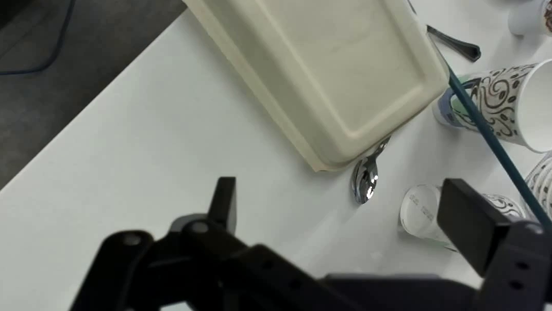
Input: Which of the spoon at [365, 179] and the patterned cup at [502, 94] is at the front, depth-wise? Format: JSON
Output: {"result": "patterned cup"}
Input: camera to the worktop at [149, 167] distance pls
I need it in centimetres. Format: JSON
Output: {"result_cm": 33}
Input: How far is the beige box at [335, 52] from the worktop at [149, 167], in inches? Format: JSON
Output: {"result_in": 7}
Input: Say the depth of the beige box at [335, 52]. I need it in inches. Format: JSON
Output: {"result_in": 11}
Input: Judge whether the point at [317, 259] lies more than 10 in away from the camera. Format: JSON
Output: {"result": true}
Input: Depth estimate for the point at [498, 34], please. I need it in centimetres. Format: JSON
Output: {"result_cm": 48}
